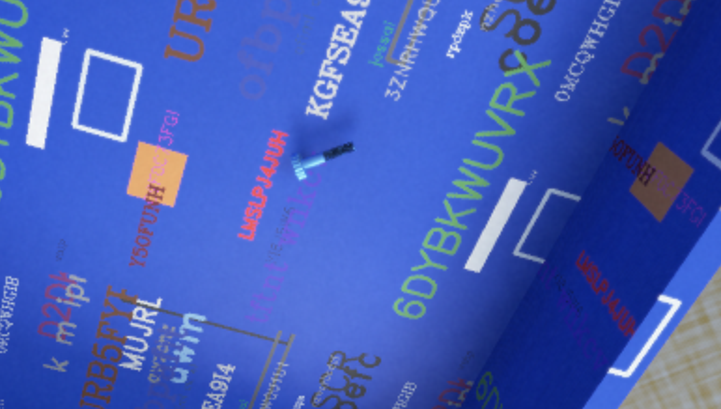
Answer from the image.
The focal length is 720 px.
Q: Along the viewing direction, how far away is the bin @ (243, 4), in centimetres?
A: 17.5 centimetres
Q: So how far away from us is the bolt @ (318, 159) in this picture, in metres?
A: 0.190 metres
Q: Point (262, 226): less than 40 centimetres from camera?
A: yes
